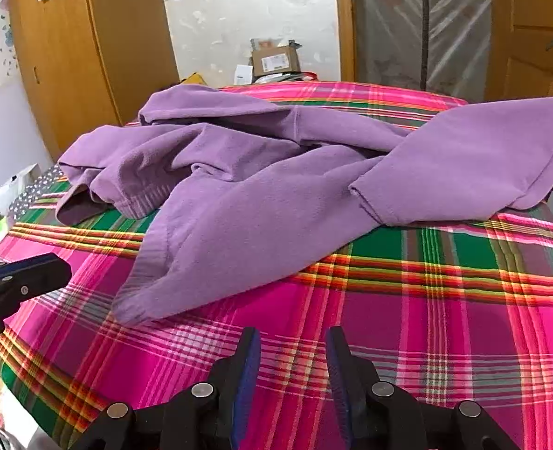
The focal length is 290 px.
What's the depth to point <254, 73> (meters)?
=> Depth: 1.282 meters.
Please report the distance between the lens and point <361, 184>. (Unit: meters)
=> Close to 0.212 meters.
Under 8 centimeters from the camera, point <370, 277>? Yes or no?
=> No
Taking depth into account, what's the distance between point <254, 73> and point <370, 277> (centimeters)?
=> roughly 135.9 centimeters
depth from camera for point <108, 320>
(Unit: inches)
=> Around 7.2 inches.
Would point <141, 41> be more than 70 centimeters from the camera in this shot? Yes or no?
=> Yes
